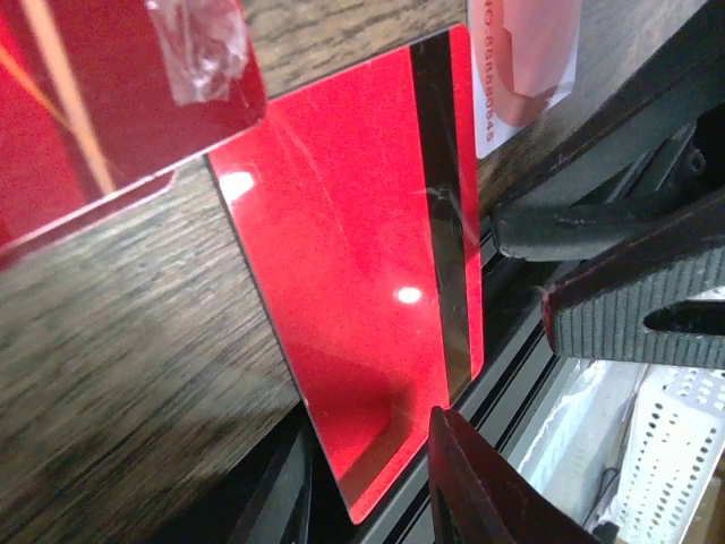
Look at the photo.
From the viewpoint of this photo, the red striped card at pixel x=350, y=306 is 7.3cm away.
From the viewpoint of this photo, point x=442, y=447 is 8.1cm away.
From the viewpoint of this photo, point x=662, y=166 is 21.3cm away.
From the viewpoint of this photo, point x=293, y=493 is 7.7cm away.
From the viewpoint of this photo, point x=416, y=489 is 10.9cm away.
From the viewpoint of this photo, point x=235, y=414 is 6.0cm away.
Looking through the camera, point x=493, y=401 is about 13.7cm away.
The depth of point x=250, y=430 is 6.4cm.
